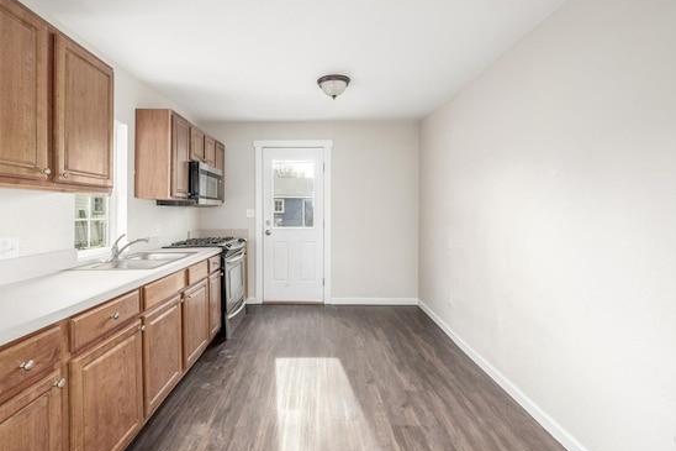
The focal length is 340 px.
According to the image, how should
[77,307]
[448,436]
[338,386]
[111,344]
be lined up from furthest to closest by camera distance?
[338,386], [448,436], [111,344], [77,307]

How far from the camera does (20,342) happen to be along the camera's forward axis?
111cm

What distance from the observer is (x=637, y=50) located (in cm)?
156

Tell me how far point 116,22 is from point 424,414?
3.14 metres

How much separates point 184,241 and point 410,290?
2942 mm

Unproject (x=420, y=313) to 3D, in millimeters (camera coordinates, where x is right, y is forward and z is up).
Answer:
(1009, 4424, -1089)

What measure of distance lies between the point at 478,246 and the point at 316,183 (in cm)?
229

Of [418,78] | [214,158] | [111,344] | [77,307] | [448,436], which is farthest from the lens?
[214,158]

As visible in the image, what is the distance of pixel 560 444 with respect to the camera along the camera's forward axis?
2040 millimetres

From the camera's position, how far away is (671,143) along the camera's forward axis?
143 cm

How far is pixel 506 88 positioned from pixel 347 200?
2.44 metres

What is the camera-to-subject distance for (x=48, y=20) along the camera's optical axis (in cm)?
189

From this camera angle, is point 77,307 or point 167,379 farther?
point 167,379

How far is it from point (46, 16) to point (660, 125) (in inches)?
124

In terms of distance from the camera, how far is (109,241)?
8.66ft

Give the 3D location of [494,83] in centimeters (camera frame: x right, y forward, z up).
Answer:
(121, 274, 111)

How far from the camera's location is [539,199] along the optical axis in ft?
7.26

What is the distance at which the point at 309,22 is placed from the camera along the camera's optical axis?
6.83ft

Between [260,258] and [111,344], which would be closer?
[111,344]

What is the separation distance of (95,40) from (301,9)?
1.47m

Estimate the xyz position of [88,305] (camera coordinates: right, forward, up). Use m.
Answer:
(-1.08, 1.43, -0.34)

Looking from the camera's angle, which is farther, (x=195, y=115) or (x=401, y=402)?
(x=195, y=115)

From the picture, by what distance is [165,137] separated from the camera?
9.38ft
